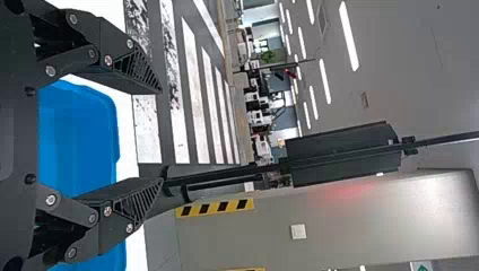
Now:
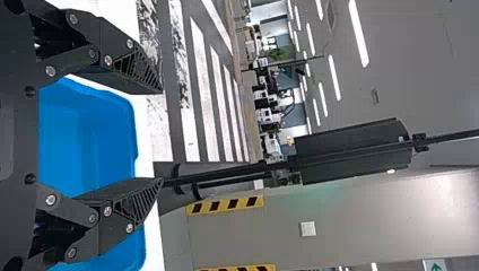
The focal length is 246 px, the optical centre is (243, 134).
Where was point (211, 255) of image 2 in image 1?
[201, 259]
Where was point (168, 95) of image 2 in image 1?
[158, 95]
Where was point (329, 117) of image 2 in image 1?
[319, 120]
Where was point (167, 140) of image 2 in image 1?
[156, 141]
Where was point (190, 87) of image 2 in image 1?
[180, 88]
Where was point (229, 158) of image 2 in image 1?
[220, 160]
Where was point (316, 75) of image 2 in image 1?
[307, 78]
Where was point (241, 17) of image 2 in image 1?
[233, 19]
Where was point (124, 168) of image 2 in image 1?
[104, 171]
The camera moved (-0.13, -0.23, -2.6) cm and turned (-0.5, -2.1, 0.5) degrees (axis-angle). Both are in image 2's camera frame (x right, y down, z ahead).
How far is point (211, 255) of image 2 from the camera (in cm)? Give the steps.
Same point in image 1: (201, 259)
Lens distortion: small
Without the rotation = (201, 259) rotated by (0.5, 2.1, -0.5) degrees = (211, 256)
Disparity in y = 256 - 255 = 1 px, too small to triangulate
Depth by eye ≈ 239.6 cm
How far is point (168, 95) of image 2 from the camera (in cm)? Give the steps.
Same point in image 1: (158, 95)
Lens distortion: small
Without the rotation = (158, 95) rotated by (0.5, 2.1, -0.5) degrees = (168, 94)
Disparity in y = 94 - 95 = -1 px, too small to triangulate
Depth by eye ≈ 257.2 cm
